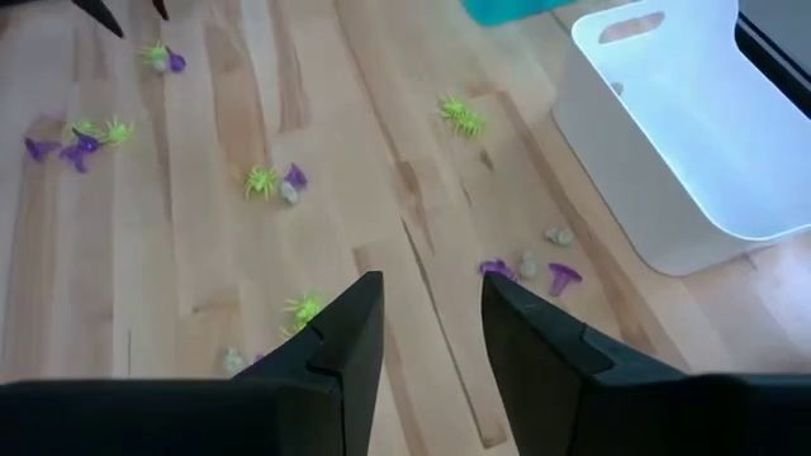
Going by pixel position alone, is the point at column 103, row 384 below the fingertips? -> Yes.
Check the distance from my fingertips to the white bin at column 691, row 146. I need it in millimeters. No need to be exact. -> 338 millimeters.
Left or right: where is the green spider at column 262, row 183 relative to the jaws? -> Left.
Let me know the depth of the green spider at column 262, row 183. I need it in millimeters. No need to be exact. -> 338 millimeters.
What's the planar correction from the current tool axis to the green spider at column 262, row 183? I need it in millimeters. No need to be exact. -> Left 126 millimeters / down 31 millimeters.
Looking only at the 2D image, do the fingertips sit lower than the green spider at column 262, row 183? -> Yes.
